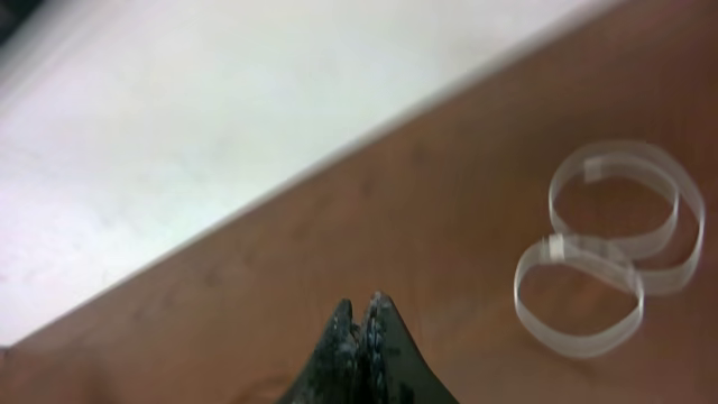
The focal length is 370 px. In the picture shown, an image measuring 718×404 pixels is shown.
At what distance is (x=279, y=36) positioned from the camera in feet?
1.41

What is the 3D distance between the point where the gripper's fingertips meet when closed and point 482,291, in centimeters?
35.4

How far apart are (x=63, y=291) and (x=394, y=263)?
0.74m

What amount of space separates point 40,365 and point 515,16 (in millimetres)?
1140

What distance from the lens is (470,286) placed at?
41.9cm

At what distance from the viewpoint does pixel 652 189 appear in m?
0.37

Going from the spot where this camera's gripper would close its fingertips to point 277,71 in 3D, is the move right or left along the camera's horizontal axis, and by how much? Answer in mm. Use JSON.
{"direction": "left", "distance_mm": 100}

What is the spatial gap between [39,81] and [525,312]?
593mm

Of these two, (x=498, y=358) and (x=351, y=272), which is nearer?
(x=498, y=358)

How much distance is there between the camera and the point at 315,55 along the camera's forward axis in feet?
1.51

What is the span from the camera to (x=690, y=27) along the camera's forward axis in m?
0.42

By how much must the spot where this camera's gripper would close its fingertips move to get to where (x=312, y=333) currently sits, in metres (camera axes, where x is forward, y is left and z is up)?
(0.401, 0.059, -0.147)

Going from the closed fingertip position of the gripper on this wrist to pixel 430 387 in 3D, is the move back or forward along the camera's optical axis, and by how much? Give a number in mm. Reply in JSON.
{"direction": "back", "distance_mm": 37}

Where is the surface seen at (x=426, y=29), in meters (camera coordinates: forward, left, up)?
(0.466, -0.091, 0.219)

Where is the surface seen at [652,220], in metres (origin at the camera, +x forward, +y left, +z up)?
(0.358, -0.295, -0.020)

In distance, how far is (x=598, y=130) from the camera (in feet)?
1.38

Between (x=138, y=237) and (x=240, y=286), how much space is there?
0.797 feet

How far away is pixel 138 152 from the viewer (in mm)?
519

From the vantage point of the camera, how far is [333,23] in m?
0.43

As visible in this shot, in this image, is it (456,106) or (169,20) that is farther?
(456,106)

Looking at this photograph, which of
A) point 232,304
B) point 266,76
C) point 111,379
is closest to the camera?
point 266,76

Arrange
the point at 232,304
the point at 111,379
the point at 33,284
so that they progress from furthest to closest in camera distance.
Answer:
1. the point at 33,284
2. the point at 111,379
3. the point at 232,304

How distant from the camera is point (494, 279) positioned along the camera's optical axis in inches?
16.10

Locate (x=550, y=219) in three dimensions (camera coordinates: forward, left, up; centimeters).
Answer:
(40.6, -21.8, -2.1)

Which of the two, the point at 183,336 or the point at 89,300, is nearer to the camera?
the point at 183,336

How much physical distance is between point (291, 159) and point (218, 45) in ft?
0.72

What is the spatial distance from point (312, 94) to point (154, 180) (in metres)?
0.29
